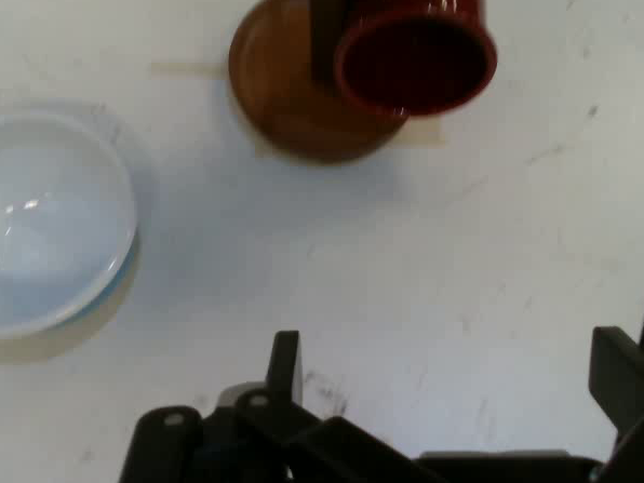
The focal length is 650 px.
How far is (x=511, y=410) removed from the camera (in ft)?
1.377

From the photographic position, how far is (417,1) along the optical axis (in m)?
0.358

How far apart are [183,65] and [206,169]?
0.094m

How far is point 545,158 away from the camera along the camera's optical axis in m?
0.480

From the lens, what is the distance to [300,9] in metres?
0.498

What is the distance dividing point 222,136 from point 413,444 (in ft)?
0.852

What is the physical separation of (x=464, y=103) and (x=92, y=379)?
0.301 meters

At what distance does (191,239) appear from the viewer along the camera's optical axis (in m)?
0.468

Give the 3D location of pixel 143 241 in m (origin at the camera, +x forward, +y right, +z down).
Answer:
(0.468, -0.128, 0.000)

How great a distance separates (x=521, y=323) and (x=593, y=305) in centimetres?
5.1

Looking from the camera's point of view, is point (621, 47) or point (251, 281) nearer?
point (251, 281)

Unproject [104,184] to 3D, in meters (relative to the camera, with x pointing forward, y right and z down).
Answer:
(0.462, -0.153, -0.040)

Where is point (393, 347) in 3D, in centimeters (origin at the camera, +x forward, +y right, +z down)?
(43.6, 4.8, 7.1)

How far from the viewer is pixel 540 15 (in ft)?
1.713

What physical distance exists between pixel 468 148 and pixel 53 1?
0.359 meters

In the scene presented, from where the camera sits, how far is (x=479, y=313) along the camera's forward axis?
0.442 meters

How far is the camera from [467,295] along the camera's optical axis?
1.466 ft

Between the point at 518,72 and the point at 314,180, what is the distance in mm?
180

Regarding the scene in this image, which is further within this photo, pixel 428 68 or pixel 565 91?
pixel 565 91

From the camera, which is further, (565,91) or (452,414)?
(565,91)

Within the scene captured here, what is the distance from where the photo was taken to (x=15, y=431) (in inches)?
16.77
